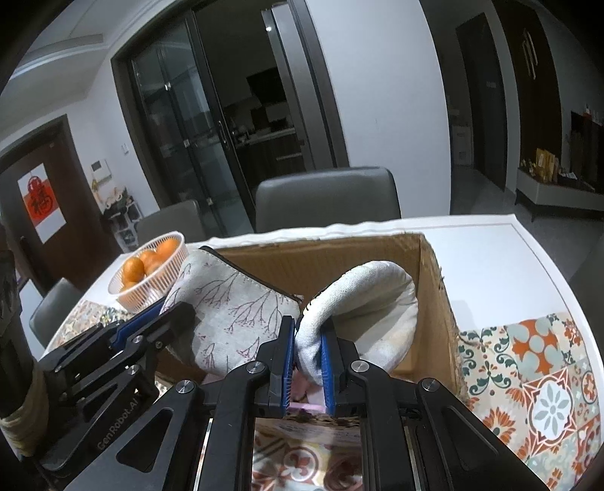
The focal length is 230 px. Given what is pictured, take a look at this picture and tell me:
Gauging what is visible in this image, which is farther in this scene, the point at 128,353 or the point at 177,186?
the point at 177,186

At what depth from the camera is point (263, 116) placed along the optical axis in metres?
3.209

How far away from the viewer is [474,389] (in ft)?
0.544

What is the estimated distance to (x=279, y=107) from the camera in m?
3.063

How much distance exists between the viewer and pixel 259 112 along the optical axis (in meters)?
3.166

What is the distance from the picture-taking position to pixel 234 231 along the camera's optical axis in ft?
6.127

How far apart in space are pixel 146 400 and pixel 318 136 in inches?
57.13

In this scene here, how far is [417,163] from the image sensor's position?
1.113 metres

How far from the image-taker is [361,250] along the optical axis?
196mm

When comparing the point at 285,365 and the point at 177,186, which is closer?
the point at 285,365

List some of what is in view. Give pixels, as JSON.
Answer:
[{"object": "patterned tile cloth", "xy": [536, 382]}]

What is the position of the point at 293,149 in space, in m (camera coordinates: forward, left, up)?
(3.085, 0.127, 1.346)

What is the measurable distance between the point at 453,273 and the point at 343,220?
0.938ft

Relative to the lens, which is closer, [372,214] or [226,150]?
[372,214]

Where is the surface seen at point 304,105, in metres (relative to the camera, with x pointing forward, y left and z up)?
(1.245, -0.012, 0.862)

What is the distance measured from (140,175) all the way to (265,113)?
2295 mm

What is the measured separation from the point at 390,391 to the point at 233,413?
4.8cm

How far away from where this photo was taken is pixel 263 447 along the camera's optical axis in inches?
7.03
